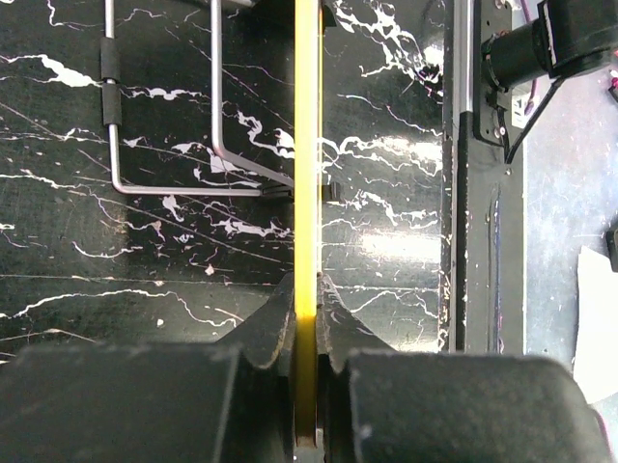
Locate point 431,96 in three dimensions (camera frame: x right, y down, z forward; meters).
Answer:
(0.135, -0.154, 0.418)

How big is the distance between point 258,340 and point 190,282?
0.640ft

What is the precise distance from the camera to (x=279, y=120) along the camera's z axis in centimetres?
31.4

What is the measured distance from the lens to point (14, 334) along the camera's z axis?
214 millimetres

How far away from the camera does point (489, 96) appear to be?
1.507 ft

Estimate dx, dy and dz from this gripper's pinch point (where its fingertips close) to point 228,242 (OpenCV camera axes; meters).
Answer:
(-0.060, -0.014, 0.135)

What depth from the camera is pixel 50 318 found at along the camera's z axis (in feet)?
0.732

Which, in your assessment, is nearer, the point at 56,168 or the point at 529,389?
the point at 529,389

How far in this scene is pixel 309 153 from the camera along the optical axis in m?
0.102

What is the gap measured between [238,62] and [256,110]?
3.9cm

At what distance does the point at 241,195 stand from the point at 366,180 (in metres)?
0.129

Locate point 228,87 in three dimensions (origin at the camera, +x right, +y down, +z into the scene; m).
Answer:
(-0.063, -0.114, 0.290)

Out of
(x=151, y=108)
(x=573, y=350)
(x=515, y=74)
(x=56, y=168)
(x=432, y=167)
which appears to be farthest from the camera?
(x=573, y=350)

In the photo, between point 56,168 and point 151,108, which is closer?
point 56,168

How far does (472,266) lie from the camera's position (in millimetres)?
441

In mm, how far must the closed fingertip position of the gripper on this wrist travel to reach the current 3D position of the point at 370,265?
218

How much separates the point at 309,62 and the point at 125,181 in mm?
193

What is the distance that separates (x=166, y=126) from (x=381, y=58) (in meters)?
0.233

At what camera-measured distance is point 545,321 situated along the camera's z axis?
52.2 cm

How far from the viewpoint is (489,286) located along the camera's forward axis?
0.455m

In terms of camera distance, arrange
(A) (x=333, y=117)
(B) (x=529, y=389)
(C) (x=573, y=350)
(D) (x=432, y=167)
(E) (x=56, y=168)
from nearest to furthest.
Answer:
(B) (x=529, y=389), (E) (x=56, y=168), (A) (x=333, y=117), (D) (x=432, y=167), (C) (x=573, y=350)

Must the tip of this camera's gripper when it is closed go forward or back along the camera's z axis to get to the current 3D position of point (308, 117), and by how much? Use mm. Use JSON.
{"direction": "back", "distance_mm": 49}

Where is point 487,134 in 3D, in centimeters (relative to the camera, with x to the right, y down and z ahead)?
(21.4, -12.2, 45.3)

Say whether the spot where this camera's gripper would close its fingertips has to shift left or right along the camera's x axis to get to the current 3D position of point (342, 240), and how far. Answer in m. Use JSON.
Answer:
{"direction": "right", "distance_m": 0.031}

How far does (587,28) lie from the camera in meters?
0.360

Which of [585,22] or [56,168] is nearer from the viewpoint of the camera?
[56,168]

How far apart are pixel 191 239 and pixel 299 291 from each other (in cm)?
18.8
